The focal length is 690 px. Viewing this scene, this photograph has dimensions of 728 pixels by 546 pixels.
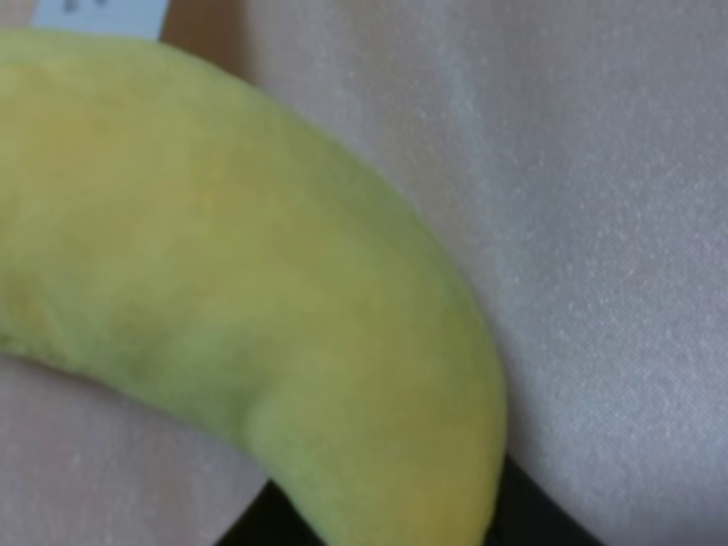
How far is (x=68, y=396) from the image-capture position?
12.3 centimetres

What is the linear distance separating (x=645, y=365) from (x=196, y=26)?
0.099m

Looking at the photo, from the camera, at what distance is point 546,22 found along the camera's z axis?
12.1cm

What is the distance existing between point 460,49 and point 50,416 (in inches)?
3.79

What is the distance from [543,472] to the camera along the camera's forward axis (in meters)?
0.125

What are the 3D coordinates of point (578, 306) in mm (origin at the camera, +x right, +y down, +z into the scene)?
(38, 6, 124)

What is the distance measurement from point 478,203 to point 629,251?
0.028m

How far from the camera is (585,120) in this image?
0.122 metres

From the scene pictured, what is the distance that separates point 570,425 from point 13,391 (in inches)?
3.89

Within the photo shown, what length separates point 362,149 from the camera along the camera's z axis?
121mm

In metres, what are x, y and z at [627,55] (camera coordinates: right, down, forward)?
(0.045, -0.038, 0.122)

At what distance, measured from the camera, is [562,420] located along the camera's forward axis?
125 mm

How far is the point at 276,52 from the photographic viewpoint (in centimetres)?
12.0

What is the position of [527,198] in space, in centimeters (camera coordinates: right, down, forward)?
(2.8, -1.3, 12.3)

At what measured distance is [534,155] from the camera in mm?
122

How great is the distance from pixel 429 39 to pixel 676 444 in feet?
0.276

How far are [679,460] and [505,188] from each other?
0.058 m

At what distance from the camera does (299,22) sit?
0.120 metres
